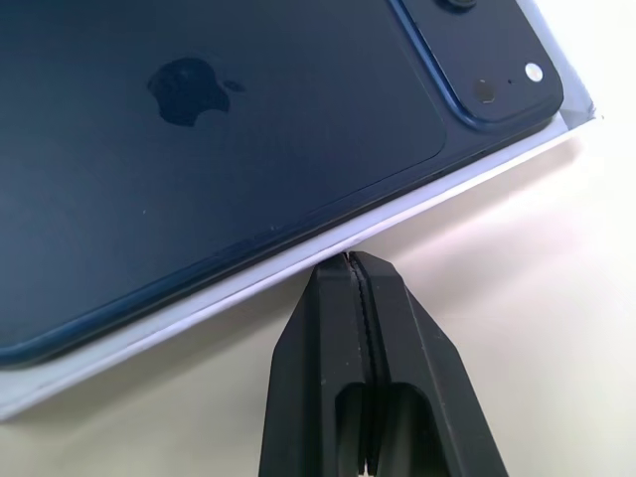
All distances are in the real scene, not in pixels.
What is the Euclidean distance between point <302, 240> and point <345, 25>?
approximately 2.2 inches

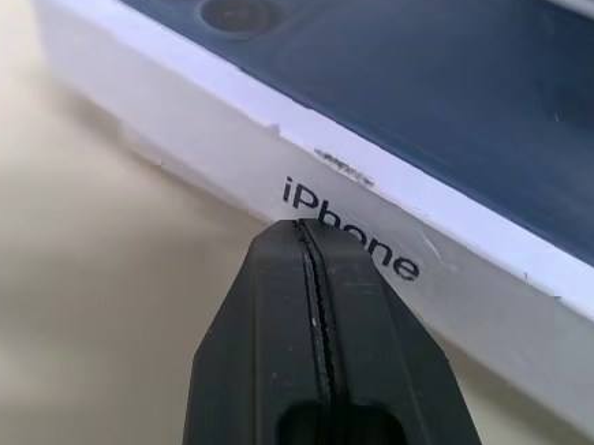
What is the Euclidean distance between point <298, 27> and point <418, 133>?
approximately 1.4 inches

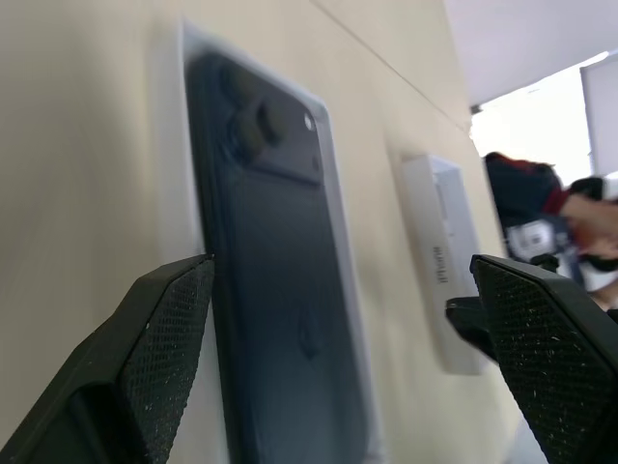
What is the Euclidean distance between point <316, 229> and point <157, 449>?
approximately 4.6 inches

